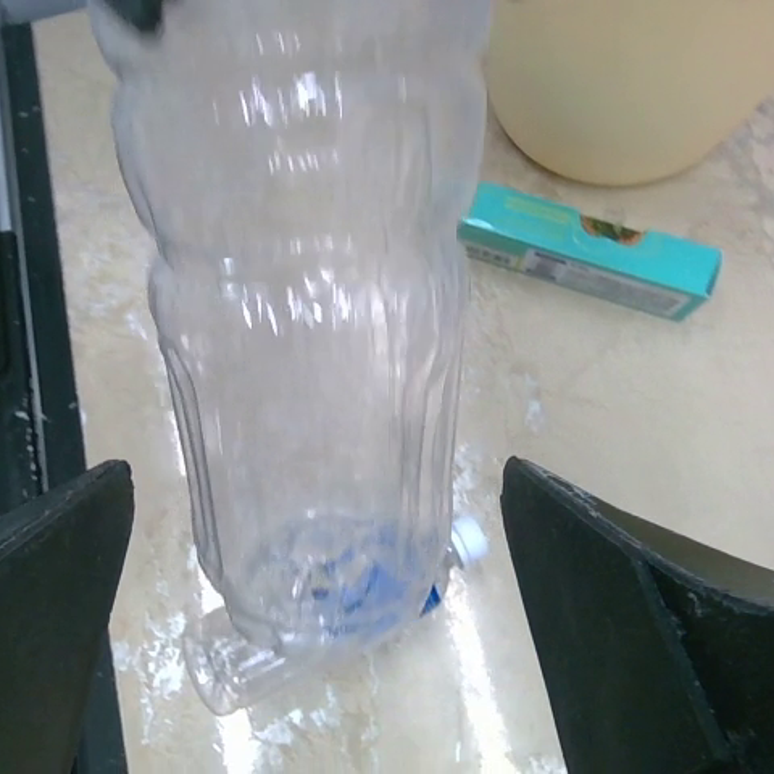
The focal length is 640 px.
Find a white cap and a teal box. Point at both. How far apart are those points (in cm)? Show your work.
White cap: pixel (468, 539), depth: about 41.8 cm
Teal box: pixel (655, 273), depth: about 45.2 cm
Gap in the image plane: about 23.2 cm
Depth gap = 45.2 - 41.8 = 3.4 cm
Straight-line distance = sqrt(gap in the image plane^2 + depth gap^2) = sqrt(23.2^2 + 3.4^2) = 23.4 cm
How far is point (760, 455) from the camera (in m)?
0.46
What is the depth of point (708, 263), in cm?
45.0
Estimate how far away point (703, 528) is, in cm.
45.2
